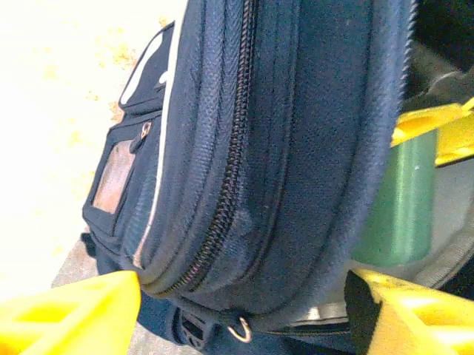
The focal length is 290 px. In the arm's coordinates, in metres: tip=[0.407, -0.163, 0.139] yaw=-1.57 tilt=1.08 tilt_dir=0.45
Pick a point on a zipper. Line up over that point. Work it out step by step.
Zipper: pixel (189, 280)
Where the gripper would land: (237, 285)
Error right in the image ≈ -0.007 m
Error up in the image ≈ 0.000 m
Image right, in the arm's axes = (cos(yaw), sin(yaw)) = (cos(-1.57), sin(-1.57)) = (0.001, -1.000)
Image up, in the arm's axes = (-sin(yaw), cos(yaw)) = (1.000, 0.001)
Move = error right × image right + error up × image up = -0.007 × (0.001, -1.000) + 0.000 × (1.000, 0.001) = (0.000, 0.007) m
New position = tip + move = (0.407, -0.163) + (0.000, 0.007) = (0.407, -0.156) m
Distance to move = √(0.000² + 0.007²) = 0.007 m
Lined up before moving (within 0.02 m)? 0.007 < 0.02, so yes
